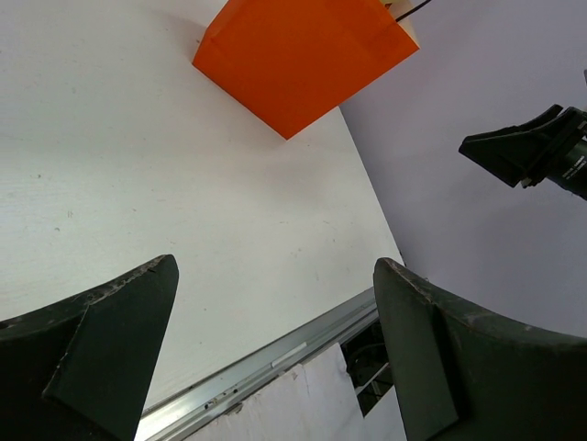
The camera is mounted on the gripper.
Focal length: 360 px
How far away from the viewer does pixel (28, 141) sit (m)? 0.349 meters.
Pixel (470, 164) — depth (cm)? 76.2 centimeters.
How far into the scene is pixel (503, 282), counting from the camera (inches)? 29.6 inches.
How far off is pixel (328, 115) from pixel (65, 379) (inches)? 31.6 inches.
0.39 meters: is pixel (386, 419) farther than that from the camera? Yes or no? Yes.
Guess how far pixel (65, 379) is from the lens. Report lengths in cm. 7.7 centimeters.
